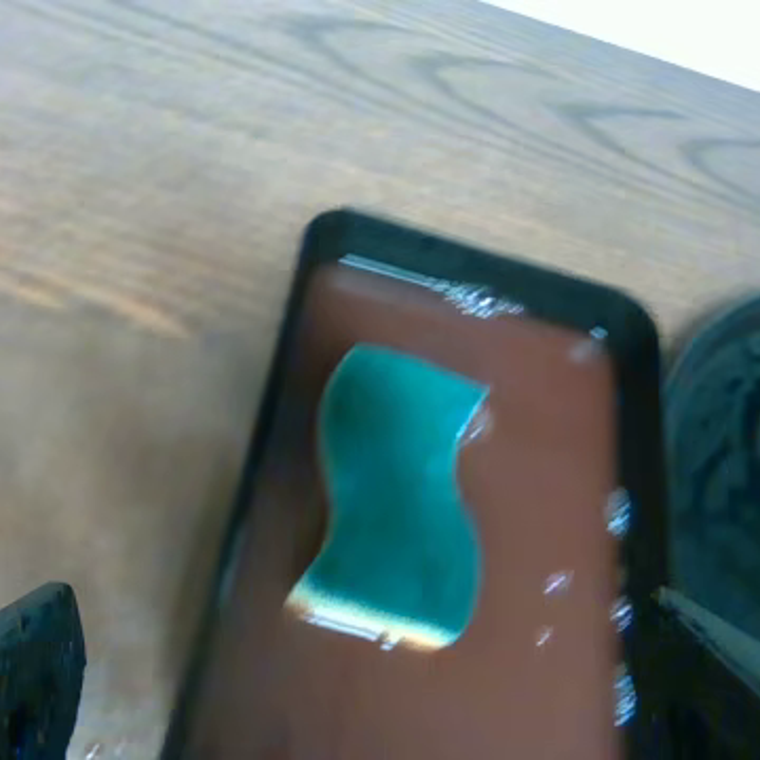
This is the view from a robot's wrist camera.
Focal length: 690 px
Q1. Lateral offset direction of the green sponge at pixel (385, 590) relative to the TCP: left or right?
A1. right

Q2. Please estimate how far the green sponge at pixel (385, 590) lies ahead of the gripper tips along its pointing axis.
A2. about 0.132 m

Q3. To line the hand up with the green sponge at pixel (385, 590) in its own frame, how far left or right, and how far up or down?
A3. right: 0.010 m, then down: 0.117 m

